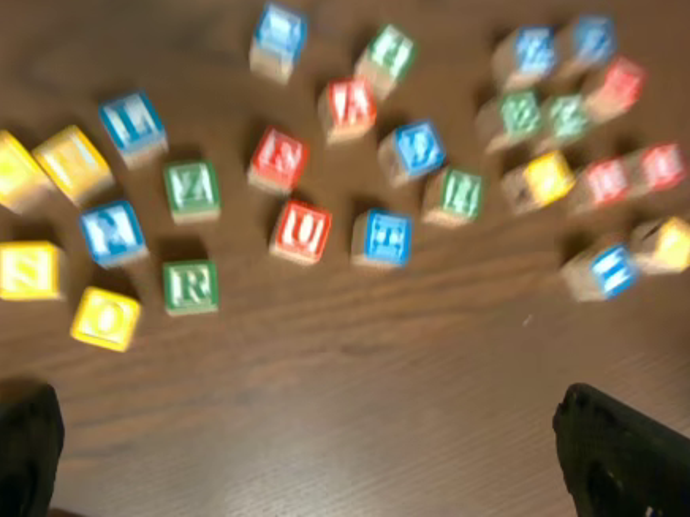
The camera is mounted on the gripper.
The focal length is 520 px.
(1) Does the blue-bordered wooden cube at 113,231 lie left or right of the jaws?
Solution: I'd say left.
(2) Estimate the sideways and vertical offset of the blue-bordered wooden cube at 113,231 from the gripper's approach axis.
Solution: The gripper should go 112 mm to the left and 60 mm down.
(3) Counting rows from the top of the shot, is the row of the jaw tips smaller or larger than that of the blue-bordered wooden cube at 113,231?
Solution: The row number is larger for the jaw tips.
